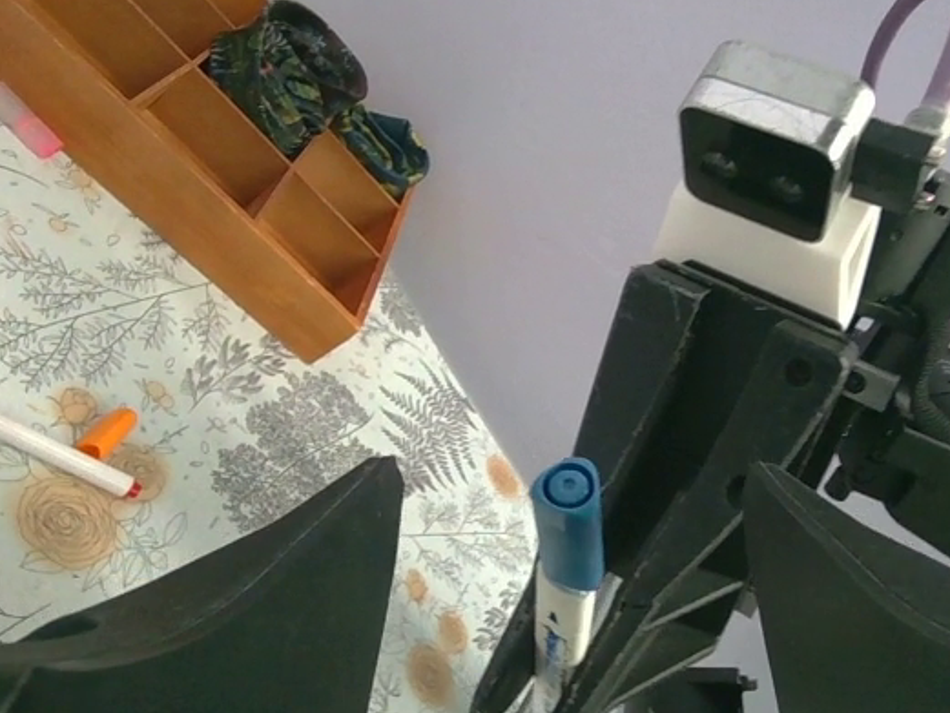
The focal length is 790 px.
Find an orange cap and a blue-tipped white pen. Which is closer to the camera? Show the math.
Orange cap: at (97, 444), depth ≈ 34.0 cm
Blue-tipped white pen: at (564, 493), depth ≈ 13.7 cm
Depths: 13.7 < 34.0
Closer to the camera: blue-tipped white pen
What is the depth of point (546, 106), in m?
0.68
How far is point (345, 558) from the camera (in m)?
0.11
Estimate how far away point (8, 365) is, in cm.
33.4
